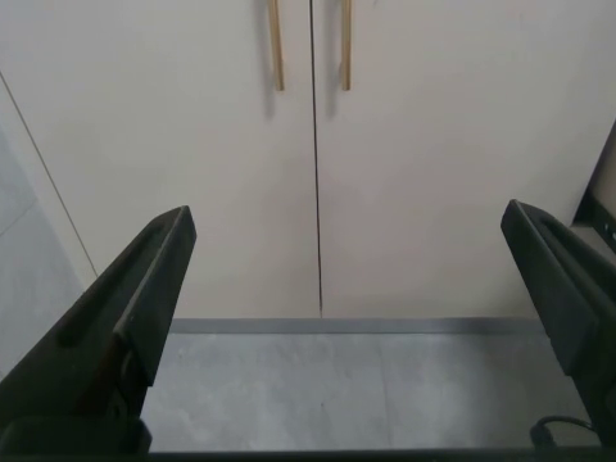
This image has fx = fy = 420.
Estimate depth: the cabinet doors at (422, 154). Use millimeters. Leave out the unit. 583
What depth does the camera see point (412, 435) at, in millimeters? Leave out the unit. 719
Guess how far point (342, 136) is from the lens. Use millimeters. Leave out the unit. 573
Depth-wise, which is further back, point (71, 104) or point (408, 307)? point (408, 307)
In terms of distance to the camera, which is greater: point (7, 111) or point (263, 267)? point (263, 267)
